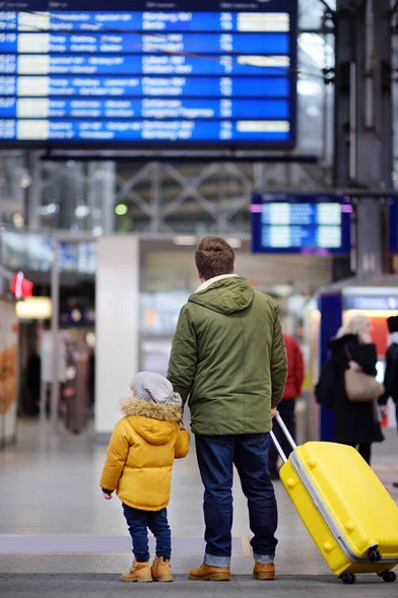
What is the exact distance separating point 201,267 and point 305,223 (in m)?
7.58

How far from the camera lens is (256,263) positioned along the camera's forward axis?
18.2 metres

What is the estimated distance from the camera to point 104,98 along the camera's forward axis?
1174 cm

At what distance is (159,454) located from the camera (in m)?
5.72

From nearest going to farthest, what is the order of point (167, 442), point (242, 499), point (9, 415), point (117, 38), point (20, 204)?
1. point (167, 442)
2. point (242, 499)
3. point (117, 38)
4. point (9, 415)
5. point (20, 204)

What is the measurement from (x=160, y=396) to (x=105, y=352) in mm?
12059

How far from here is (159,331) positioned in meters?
17.7

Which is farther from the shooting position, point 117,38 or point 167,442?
point 117,38

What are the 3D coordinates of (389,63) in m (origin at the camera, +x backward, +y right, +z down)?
(-14.47, 2.25, -2.78)

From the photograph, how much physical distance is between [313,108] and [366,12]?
27067 mm

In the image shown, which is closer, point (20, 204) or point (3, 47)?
point (3, 47)

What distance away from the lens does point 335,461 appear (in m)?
5.69

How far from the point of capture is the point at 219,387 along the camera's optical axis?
5633mm

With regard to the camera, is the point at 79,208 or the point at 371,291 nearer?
the point at 371,291

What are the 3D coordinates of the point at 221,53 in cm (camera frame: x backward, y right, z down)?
(-1171, 22, -235)

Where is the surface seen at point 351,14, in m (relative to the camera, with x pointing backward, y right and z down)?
(-13.98, 1.75, -3.25)

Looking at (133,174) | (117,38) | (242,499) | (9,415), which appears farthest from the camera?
(133,174)

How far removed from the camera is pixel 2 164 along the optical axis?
121ft

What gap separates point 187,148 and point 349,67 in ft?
10.0

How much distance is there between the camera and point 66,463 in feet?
44.6

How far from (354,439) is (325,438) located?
4.30 meters

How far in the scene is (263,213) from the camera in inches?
528

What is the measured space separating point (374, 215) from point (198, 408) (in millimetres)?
8465
